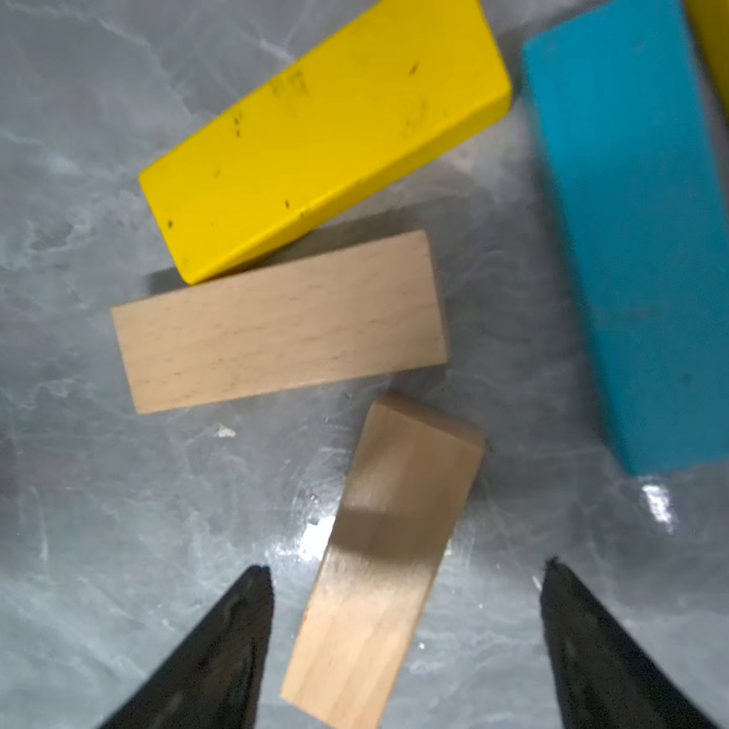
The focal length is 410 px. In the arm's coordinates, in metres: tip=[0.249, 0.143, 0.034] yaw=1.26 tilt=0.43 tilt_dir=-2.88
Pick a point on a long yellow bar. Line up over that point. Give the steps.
Long yellow bar: pixel (403, 84)
Spot straight below the gripper: (398, 569)
Gap right in the picture: about 0.000 m
Gap up in the picture: about 0.108 m
Picture right, in the arm's axes = (cos(yaw), sin(yaw)) = (cos(1.26), sin(1.26)) = (0.306, 0.952)
Picture up, in the arm's axes = (-sin(yaw), cos(yaw)) = (-0.952, 0.306)
Move = gap right * picture right + gap up * picture up = 0.000 * (0.306, 0.952) + 0.108 * (-0.952, 0.306) = (-0.103, 0.033) m
Goal = tip + move = (0.249, 0.143) + (-0.103, 0.033) = (0.146, 0.176) m
Length of the move = sqrt((-0.103)^2 + 0.033^2) = 0.108 m
Lined up to begin with (within 0.02 m)? 0.108 >= 0.02, so no
